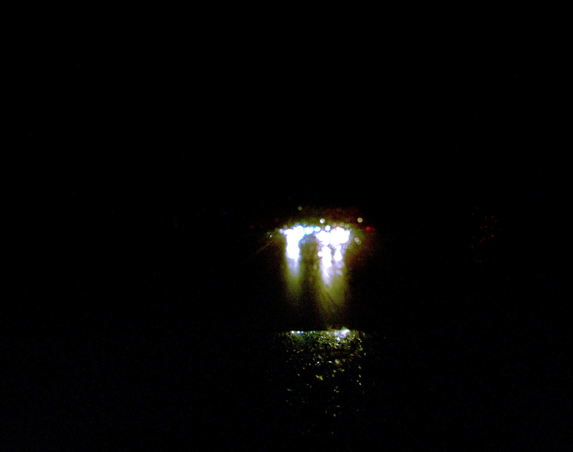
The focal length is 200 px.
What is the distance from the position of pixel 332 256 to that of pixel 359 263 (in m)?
2.58

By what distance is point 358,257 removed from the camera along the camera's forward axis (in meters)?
11.1

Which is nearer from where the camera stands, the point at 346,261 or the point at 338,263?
the point at 338,263

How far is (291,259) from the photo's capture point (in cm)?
1041

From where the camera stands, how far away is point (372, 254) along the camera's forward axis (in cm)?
1254

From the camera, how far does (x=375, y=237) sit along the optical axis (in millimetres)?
24236

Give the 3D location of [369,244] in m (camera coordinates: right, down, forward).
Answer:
(8.94, 1.73, 21.83)

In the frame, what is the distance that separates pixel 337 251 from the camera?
14291mm

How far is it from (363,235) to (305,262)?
22.0m

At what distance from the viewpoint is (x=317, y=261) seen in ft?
31.7

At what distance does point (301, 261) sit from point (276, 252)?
408cm

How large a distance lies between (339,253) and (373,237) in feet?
47.1

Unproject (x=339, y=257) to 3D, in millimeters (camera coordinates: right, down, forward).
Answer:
(2897, 1626, 11211)

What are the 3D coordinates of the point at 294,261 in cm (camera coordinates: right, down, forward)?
(32, 159, 955)

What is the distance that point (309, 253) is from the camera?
12.8m

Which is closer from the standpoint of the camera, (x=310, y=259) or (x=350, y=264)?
(x=350, y=264)

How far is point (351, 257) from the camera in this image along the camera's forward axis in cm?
1128

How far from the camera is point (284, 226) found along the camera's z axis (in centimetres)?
7900

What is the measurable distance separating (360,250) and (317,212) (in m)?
13.6

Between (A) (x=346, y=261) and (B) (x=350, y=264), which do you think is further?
(A) (x=346, y=261)

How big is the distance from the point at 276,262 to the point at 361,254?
627 cm
